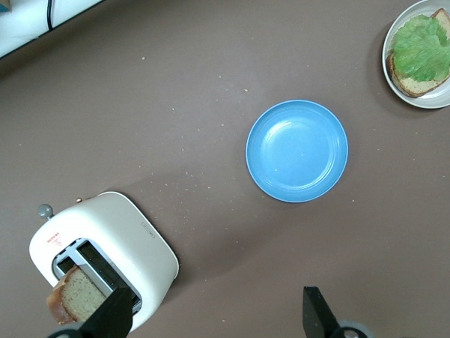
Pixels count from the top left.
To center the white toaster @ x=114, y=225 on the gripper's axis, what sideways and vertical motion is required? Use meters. 0.192m left, 0.035m down
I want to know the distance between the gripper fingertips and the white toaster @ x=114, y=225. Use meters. 0.369m
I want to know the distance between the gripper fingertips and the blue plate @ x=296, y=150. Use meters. 0.450m
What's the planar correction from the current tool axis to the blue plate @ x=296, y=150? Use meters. 0.128m right, 0.091m up
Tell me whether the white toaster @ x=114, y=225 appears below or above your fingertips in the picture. above
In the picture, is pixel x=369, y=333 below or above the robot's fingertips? below
